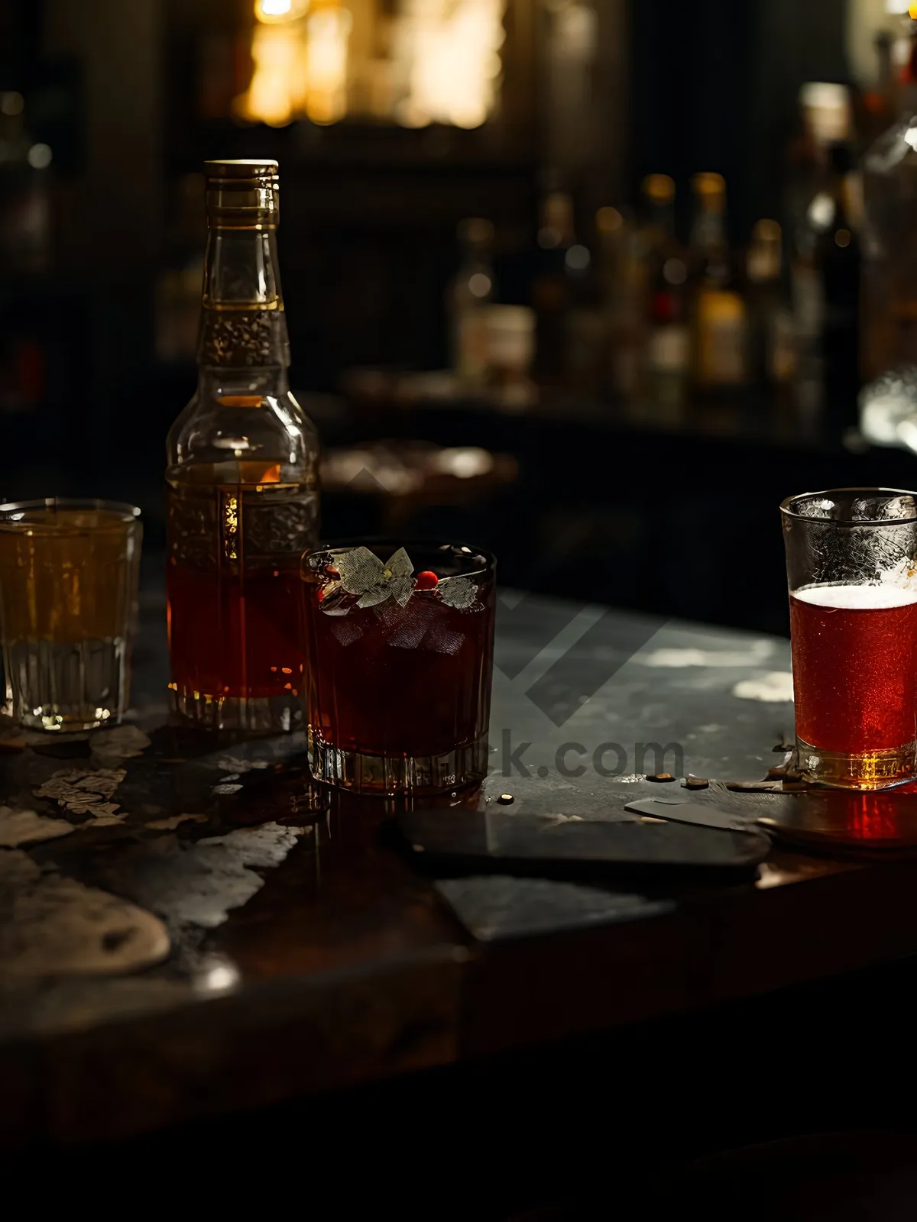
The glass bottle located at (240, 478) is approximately 6.8 cm in width.
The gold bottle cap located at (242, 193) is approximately 3.2 cm in width.
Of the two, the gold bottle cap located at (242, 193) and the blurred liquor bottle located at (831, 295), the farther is the blurred liquor bottle.
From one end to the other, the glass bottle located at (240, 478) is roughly 25.2 cm.
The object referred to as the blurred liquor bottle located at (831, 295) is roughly 26.2 cm long.
